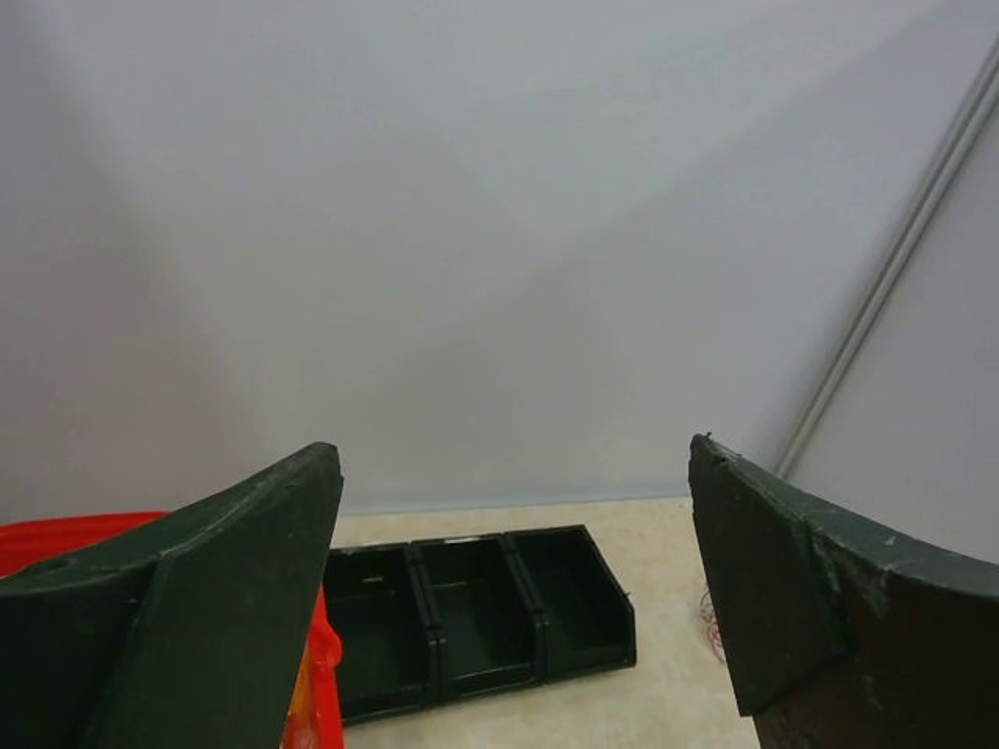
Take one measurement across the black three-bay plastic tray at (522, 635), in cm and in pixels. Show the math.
Real size ≈ 17.8 cm
Edge pixels: (470, 539), (491, 692)
Size in pixels = √((491 - 470)² + (692 - 539)²) = 154 px
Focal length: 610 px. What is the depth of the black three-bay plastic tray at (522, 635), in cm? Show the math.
Depth = focal length · real size / size in pixels = 610 · 17.8 / 154 = 70.5 cm
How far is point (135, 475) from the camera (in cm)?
74.2
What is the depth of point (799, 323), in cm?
96.3
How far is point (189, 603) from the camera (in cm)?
8.0
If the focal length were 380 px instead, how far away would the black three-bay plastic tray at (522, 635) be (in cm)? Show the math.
Depth = focal length · real size / size in pixels = 380 · 17.8 / 154 = 43.9 cm
